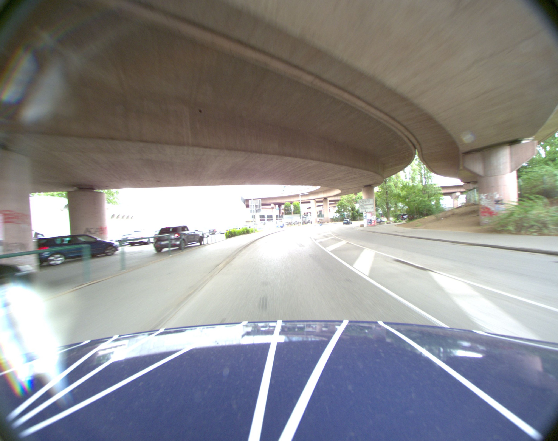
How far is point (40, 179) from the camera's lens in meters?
11.0

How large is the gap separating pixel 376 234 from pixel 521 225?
957 cm

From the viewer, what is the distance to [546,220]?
11235 mm

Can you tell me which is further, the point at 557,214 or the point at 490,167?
the point at 490,167

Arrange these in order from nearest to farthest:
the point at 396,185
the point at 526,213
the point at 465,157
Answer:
the point at 526,213 < the point at 465,157 < the point at 396,185

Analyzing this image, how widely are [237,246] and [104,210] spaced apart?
1016 cm

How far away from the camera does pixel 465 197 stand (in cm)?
3311

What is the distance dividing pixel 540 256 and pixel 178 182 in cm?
1965

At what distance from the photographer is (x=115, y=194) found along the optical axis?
4918 centimetres

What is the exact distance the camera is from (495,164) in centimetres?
1488

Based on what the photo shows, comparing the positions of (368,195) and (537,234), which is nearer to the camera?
(537,234)

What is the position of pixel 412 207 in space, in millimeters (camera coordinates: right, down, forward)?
(20734, -2434, 30788)

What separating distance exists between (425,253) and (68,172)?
60.1ft

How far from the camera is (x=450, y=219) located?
2147 centimetres

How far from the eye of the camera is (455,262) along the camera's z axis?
272 inches

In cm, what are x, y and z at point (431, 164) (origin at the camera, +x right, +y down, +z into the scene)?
(2598, -990, 3365)

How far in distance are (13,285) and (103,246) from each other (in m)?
9.23

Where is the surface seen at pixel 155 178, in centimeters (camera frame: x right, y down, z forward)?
(-851, -301, 1340)

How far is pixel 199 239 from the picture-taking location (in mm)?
13705

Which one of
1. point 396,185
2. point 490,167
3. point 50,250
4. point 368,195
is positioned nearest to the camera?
point 50,250

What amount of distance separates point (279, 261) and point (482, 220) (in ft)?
59.7

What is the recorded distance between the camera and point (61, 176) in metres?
10.8

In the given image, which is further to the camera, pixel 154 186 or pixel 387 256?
pixel 154 186
